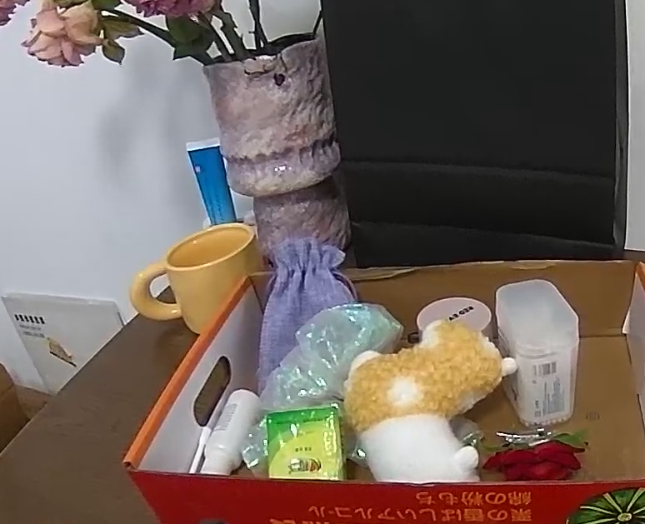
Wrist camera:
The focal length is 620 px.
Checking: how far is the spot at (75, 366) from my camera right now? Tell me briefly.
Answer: Depth: 1.280 m.
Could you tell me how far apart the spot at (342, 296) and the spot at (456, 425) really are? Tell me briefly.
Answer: Roughly 0.138 m.
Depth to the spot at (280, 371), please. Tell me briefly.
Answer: 0.423 m from the camera.
